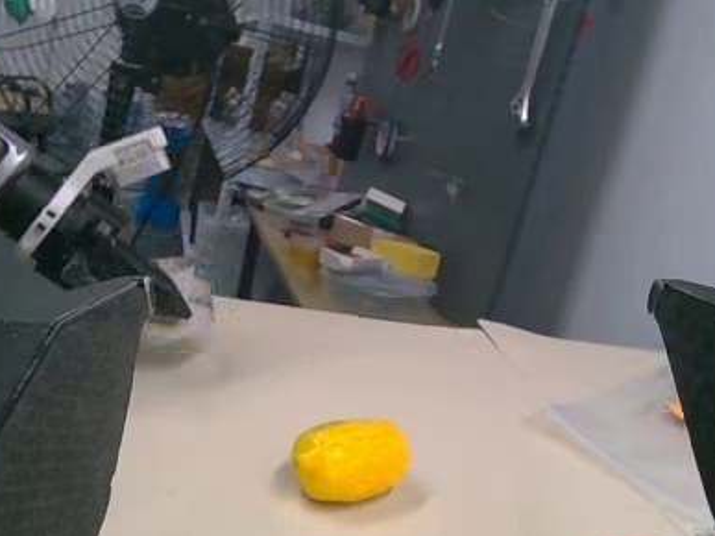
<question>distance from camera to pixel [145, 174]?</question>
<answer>Close to 47.3 cm.</answer>
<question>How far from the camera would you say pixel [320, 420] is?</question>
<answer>It's roughly 49.7 cm from the lens.</answer>
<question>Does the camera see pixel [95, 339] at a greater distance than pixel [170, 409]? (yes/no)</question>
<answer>No</answer>
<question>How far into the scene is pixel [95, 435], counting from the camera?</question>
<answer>I'd say 7.9 cm.</answer>
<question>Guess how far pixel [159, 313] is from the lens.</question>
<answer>It's about 48.7 cm away.</answer>
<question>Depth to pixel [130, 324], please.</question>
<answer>9.1 cm or so.</answer>
